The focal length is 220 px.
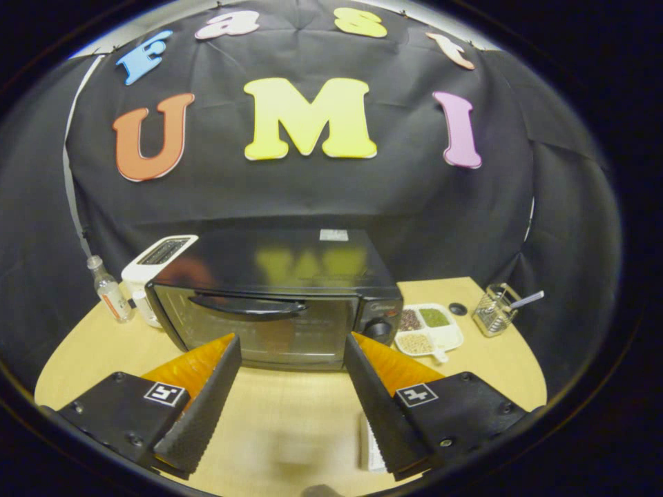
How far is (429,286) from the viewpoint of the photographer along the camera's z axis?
1.889 feet

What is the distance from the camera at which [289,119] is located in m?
0.496

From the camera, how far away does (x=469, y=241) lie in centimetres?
69.6

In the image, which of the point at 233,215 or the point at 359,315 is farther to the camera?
the point at 233,215

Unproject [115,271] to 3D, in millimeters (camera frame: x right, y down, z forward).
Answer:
(-765, 94, 506)

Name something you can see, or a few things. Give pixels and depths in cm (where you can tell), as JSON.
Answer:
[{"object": "small clear bottle", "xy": [108, 290]}, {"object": "white slot toaster", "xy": [159, 266]}, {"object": "white divided tray", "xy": [448, 334], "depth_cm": 38.8}, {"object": "pale wooden table", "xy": [275, 422]}, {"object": "round knob", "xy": [378, 327], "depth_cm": 24.7}, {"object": "small dark disc", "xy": [458, 308], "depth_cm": 47.6}]

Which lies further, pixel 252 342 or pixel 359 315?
pixel 252 342

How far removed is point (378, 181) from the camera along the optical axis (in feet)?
1.917

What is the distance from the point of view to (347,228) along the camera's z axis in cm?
62.1

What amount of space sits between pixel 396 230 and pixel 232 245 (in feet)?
1.542

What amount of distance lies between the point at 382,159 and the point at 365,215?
0.190 m

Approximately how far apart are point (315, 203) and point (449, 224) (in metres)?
0.445

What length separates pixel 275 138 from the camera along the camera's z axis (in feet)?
1.674

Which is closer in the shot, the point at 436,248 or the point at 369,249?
the point at 369,249

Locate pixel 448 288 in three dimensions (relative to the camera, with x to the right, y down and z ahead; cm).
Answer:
(33.8, 12.7, 55.9)

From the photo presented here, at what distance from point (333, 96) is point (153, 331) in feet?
2.708

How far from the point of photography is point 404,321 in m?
0.433

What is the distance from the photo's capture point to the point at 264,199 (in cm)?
56.2
